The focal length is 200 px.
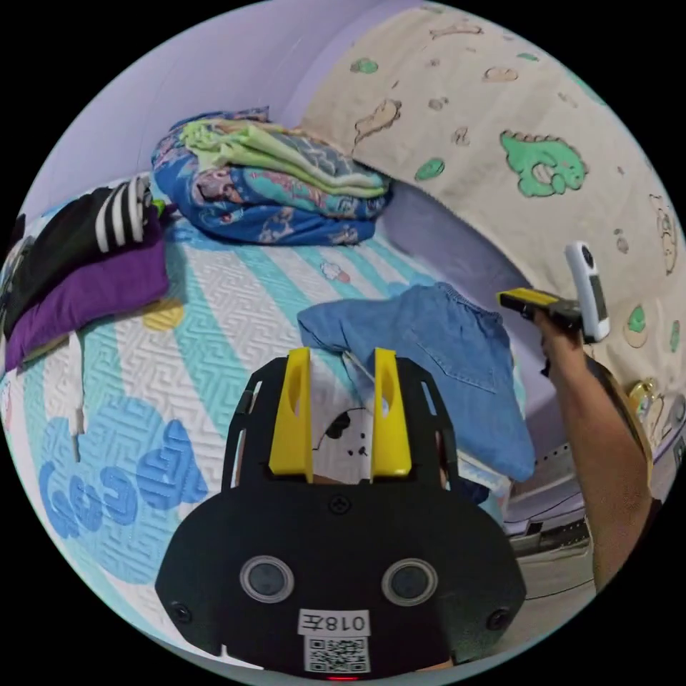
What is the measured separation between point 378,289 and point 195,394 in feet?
1.461

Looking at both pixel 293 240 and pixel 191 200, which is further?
pixel 293 240

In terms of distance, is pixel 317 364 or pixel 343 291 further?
pixel 343 291

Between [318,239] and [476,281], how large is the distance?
0.487 meters

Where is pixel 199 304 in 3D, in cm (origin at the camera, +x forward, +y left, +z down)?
(25.0, 21.9, -6.7)

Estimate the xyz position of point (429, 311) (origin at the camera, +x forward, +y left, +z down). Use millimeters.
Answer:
(345, -153, -70)

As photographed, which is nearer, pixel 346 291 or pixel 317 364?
pixel 317 364

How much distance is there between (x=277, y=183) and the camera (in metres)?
0.322

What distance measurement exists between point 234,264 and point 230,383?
25.0 centimetres

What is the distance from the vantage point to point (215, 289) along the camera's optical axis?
0.279 metres

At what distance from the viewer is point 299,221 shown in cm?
42.4

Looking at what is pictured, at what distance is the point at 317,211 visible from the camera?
0.445 metres

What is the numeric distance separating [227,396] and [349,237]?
1.878 ft

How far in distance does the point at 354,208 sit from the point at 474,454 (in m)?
0.671

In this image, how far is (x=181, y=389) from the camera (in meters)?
0.178

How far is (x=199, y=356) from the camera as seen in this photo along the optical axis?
211 mm

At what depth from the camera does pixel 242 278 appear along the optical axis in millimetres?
320

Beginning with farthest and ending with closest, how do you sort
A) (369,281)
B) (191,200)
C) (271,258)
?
(369,281) > (271,258) > (191,200)

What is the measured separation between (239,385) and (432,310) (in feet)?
1.101

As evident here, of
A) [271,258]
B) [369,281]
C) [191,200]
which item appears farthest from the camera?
[369,281]

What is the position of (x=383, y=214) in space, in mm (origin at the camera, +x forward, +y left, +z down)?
(654, -142, -509)

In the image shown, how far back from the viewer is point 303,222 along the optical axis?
438 mm

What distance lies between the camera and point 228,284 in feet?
0.974
